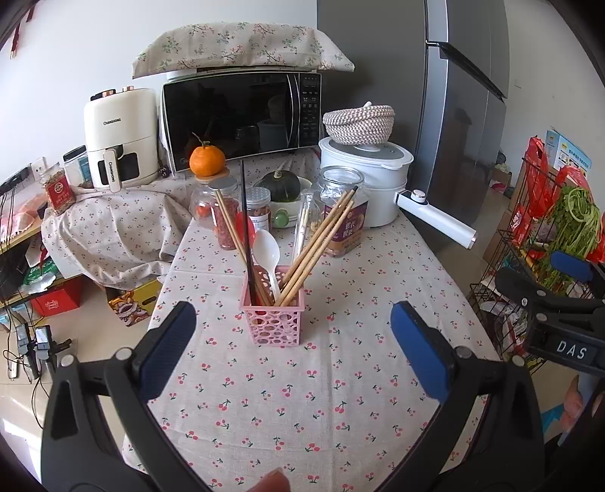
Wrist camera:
Estimate how far from the lens the microwave located at 242,113 is.
1. 1.949 meters 2. 1.024 meters 3. 0.538 meters 4. 0.282 meters
3.
Estimate how far from the lens the black chopstick located at 245,223 is.
1. 0.272 meters 2. 0.072 meters 3. 0.528 meters 4. 0.140 meters
1.
Estimate how far from the lens the white spoon located at 267,252 is.
1. 0.596 meters 2. 0.157 meters 3. 0.306 meters
3.
Estimate how far from the lens the air fryer located at 119,136 is.
1. 0.703 meters 2. 0.281 meters 3. 0.444 meters 4. 1.112 meters
3.
